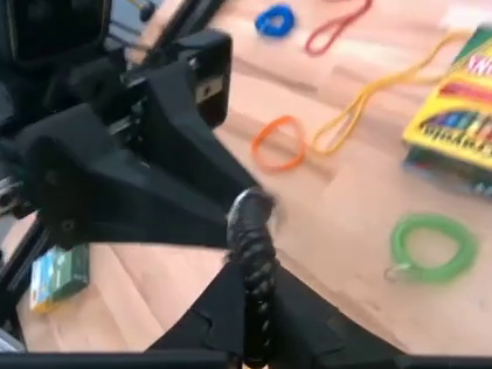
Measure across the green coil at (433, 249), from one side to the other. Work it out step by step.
True size ≈ 4.7 cm
Edges: (431, 282), (436, 214)
Size in pixels = √((436 − 431)² + (282 − 214)²) = 68 px
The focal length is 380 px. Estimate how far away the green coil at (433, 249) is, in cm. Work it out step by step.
Depth = focal length × true size ÷ size in pixels = 380 × 4.7 ÷ 68 = 26.3 cm
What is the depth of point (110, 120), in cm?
17.0
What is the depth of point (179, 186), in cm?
14.0
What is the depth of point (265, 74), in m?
0.429
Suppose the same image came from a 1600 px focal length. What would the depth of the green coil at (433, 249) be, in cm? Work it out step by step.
Depth = focal length × true size ÷ size in pixels = 1600 × 4.7 ÷ 68 = 110.6 cm
